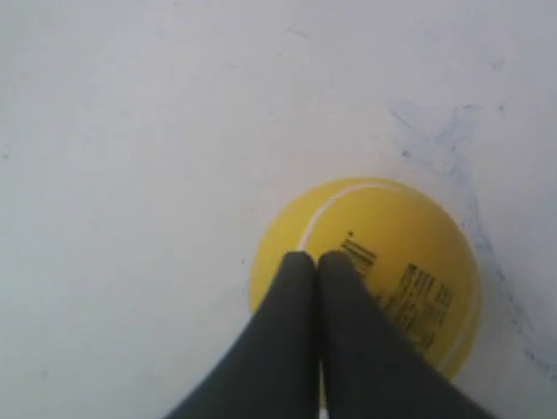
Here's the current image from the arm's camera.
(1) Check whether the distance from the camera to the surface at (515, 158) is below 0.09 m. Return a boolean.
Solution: false
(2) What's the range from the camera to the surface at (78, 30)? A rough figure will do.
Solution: about 19 cm
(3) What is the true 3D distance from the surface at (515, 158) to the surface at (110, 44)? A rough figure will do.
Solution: about 13 cm
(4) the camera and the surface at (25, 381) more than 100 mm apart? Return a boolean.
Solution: true
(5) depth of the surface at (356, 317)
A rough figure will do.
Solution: about 9 cm
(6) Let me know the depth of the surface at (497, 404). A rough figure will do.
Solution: about 17 cm
